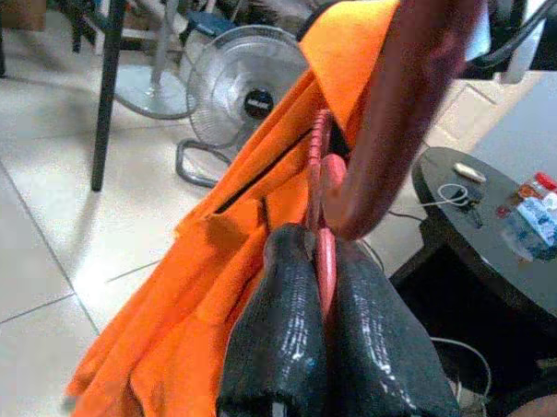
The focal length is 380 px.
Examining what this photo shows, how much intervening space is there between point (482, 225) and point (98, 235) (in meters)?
0.965

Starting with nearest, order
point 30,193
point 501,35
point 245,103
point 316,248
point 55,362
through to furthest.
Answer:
1. point 316,248
2. point 501,35
3. point 55,362
4. point 30,193
5. point 245,103

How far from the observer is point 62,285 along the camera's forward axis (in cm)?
81.6

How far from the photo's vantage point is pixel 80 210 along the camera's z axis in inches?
37.12

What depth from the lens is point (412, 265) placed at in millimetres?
1061

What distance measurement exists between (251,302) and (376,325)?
2.5cm

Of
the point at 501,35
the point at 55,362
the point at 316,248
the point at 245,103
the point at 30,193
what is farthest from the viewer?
the point at 245,103

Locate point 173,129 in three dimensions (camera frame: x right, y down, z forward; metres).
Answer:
(-0.373, -0.282, 1.332)

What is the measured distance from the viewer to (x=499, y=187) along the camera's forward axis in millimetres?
1188

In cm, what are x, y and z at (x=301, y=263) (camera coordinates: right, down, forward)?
(0.4, 1.0, 6.9)

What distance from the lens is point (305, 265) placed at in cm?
6.9

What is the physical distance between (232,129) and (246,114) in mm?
76

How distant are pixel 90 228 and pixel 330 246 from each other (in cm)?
97.6

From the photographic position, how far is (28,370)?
0.695 meters

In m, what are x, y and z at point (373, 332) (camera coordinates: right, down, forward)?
(0.015, 0.020, 0.060)

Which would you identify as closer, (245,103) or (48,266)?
(48,266)

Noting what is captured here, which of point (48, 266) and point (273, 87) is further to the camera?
point (273, 87)

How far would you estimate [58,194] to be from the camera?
3.089ft

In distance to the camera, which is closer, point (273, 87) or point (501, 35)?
point (501, 35)

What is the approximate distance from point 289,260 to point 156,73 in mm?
1426

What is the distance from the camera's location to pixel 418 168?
102.7 centimetres

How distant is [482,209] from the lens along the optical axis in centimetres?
100.8

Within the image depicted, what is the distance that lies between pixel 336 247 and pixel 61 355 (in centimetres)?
83.7
